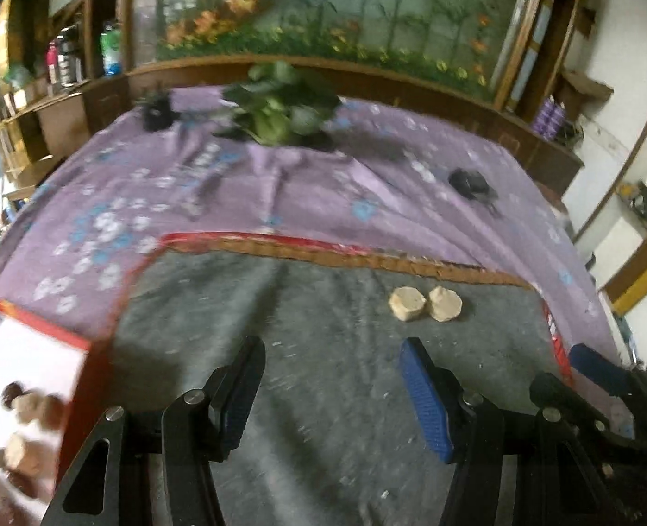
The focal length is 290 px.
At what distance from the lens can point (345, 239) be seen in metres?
0.253

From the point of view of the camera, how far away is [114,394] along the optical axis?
0.136m

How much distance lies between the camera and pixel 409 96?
1088 millimetres

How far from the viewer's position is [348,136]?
41.3cm

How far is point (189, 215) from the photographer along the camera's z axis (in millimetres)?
256

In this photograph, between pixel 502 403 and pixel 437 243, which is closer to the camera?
pixel 502 403

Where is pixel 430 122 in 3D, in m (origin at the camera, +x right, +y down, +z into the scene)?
(0.229, -0.308, 0.538)

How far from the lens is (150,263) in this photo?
206 millimetres

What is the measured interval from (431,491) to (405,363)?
0.358 feet

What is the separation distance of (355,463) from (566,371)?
0.223 meters

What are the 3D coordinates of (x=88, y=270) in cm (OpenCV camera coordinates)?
(-22.1, 0.4, 20.0)

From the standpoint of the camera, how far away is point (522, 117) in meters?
1.124

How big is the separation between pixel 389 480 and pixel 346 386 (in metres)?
0.069

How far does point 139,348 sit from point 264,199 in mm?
186

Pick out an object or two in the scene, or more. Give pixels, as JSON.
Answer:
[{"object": "white tray", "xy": [25, 357]}]

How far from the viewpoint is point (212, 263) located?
0.211m

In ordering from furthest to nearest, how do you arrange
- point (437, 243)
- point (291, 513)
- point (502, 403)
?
1. point (437, 243)
2. point (502, 403)
3. point (291, 513)

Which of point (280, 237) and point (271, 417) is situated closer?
point (271, 417)
